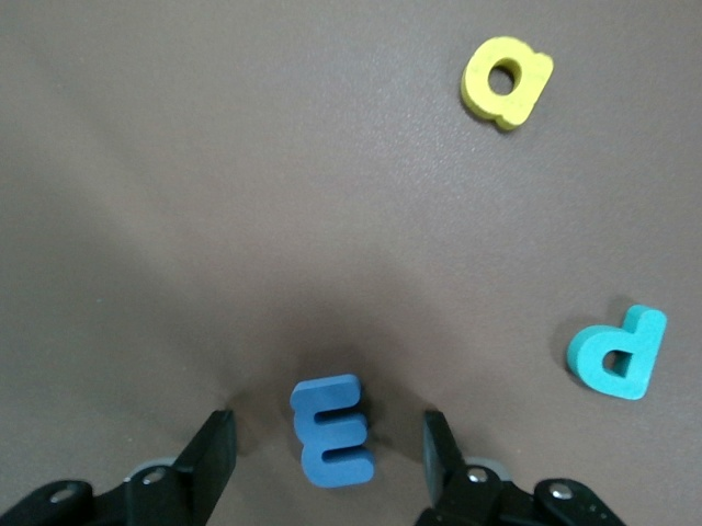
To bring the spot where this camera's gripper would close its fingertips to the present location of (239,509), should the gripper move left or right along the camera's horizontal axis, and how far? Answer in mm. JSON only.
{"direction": "left", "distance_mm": 31}

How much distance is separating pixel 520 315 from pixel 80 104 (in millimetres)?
166

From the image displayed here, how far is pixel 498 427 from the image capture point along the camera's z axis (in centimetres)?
14.7

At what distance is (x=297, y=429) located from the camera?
144 mm

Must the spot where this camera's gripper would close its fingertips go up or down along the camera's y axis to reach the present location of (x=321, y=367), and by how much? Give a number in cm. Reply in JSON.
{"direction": "up", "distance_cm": 2.8}

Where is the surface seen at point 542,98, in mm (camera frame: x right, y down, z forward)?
(62, -56, 139)

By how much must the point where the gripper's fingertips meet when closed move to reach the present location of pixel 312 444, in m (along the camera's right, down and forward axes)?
(-0.004, -0.002, -0.019)

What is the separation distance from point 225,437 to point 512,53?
0.518 feet

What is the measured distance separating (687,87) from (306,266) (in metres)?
0.137

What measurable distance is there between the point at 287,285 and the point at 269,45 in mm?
80

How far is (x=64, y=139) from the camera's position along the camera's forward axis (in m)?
0.144

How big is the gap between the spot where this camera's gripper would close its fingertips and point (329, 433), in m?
0.021

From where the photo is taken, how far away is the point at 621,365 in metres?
0.142

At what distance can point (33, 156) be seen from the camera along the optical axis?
5.71 inches

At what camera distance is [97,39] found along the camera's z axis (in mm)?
141

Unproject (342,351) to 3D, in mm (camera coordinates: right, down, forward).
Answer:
(-4, 29, 147)

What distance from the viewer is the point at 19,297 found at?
14.9cm

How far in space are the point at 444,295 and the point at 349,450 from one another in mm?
64

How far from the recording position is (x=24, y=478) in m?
0.153

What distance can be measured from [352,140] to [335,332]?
0.065 m

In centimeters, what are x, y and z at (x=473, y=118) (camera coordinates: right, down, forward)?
(3.9, -4.9, 14.0)

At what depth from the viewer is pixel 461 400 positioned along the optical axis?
147 mm
